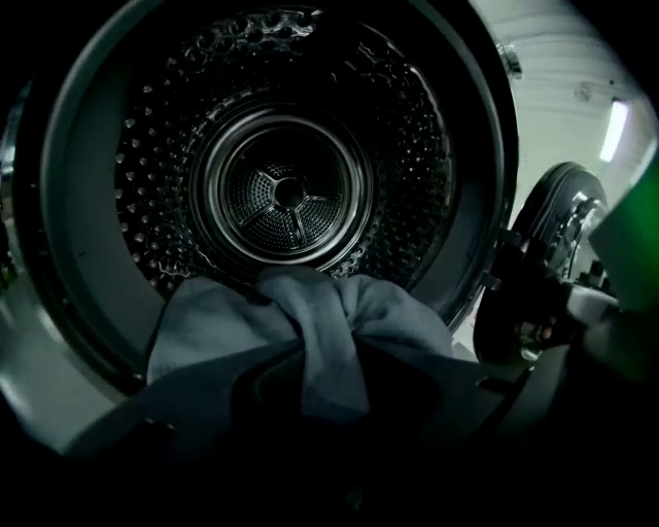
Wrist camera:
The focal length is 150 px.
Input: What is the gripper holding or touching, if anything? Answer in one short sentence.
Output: It appears to be holding a piece of grey cloth.
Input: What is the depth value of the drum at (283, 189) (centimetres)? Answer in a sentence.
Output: Along the camera's viewing axis, the drum at (283, 189) is 45.0 cm out.
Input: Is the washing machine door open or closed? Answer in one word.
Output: Open
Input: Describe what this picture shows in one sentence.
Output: A dim wrist-camera view looks into the metal drum of an open front-loading laundry machine, with a bunched grey cloth in front of it.
